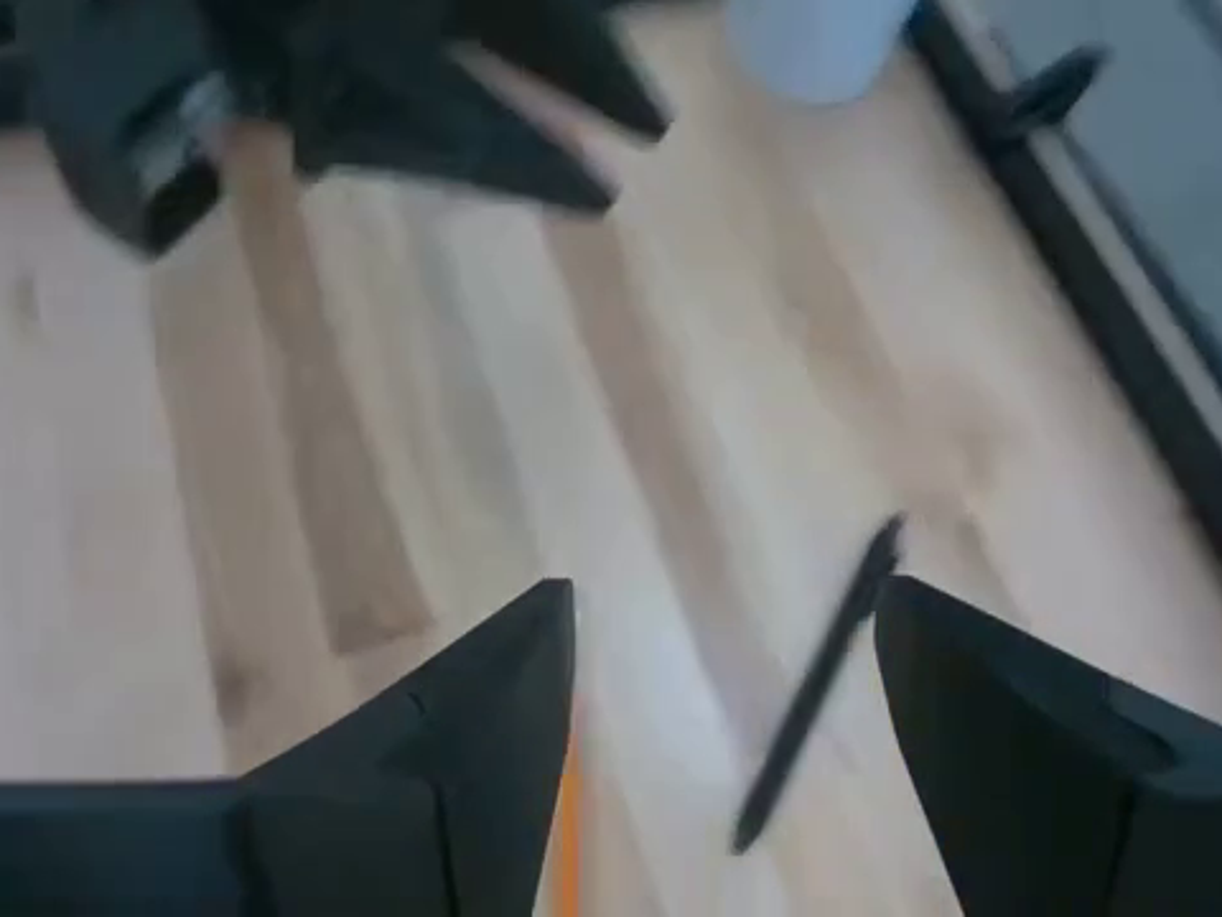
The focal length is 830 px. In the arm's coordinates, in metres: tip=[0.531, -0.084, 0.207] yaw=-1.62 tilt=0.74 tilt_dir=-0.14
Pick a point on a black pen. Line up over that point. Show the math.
Black pen: at (821, 676)
Spot straight below the gripper: (628, 724)
Error right in the picture ≈ 0.074 m
Error up in the picture ≈ 0.018 m
Picture right, in the arm's axes = (cos(yaw), sin(yaw)) = (cos(-1.62), sin(-1.62)) = (-0.049, -0.999)
Picture up, in the arm's axes = (-sin(yaw), cos(yaw)) = (0.999, -0.049)
Move = error right * picture right + error up * picture up = 0.074 * (-0.049, -0.999) + 0.018 * (0.999, -0.049) = (0.014, -0.075) m
Target = tip + move = (0.531, -0.084) + (0.014, -0.075) = (0.545, -0.159) m
Length of the move = sqrt(0.014^2 + (-0.075)^2) = 0.076 m
Lined up already (within 0.02 m)? 0.076 >= 0.02, so no
